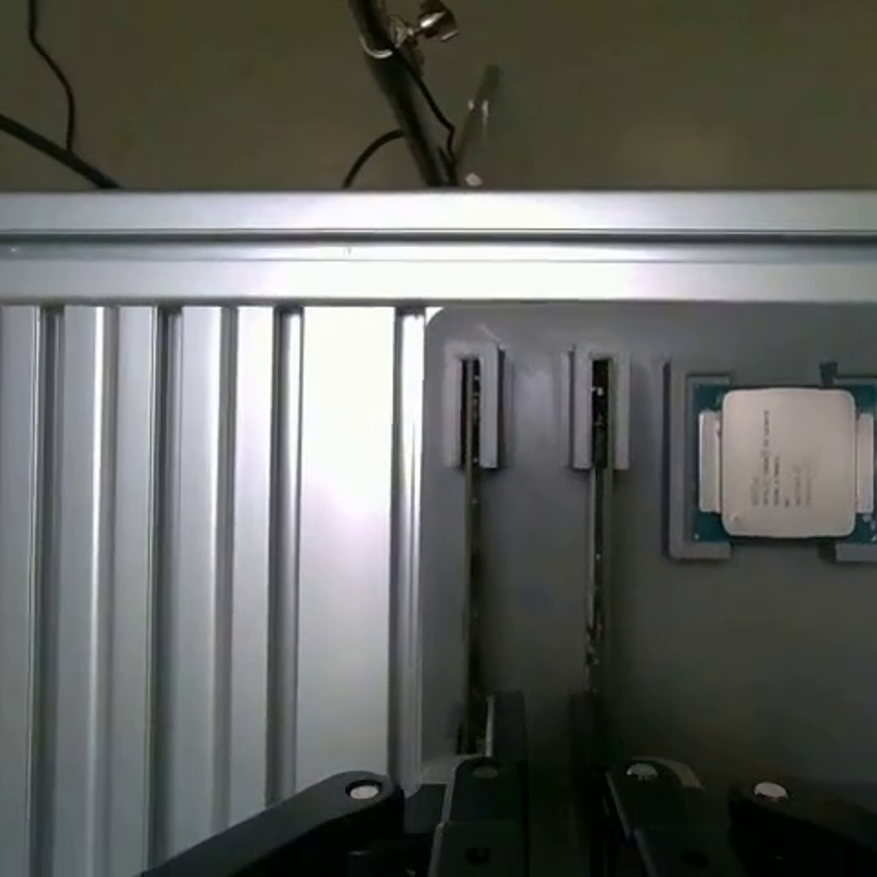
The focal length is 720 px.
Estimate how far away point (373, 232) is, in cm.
22.7
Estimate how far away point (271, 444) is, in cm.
22.9
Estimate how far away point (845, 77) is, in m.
1.075
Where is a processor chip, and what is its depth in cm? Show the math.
Pixel: (790, 479)
Edge pixels: (788, 388), (788, 538)
Size in pixels = 538 - 388 = 150 px
Actual size ≈ 4.2 cm
Distance from the camera = focal length × actual size / size in pixels = 720 × 4.2 / 150 = 20.2 cm
